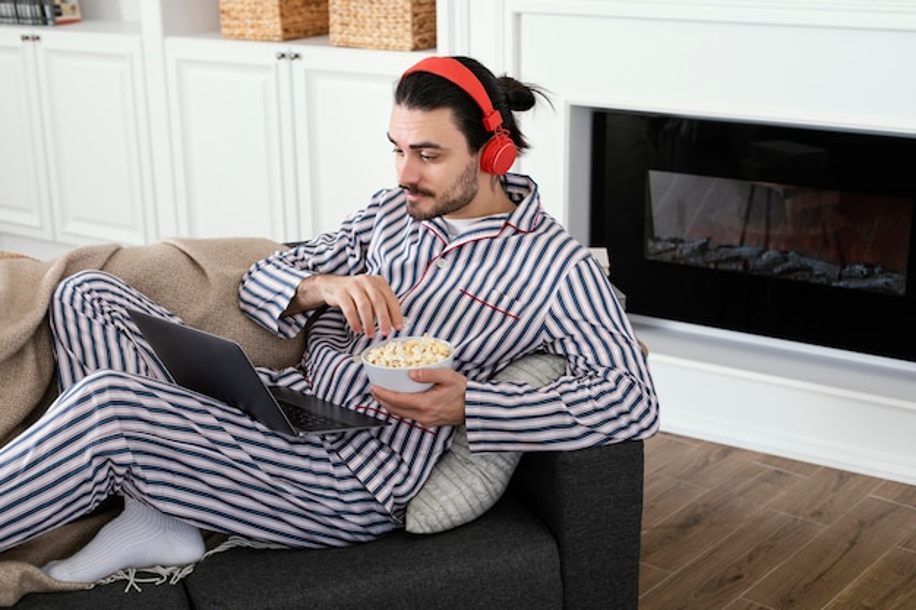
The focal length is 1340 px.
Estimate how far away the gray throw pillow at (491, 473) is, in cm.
210.9
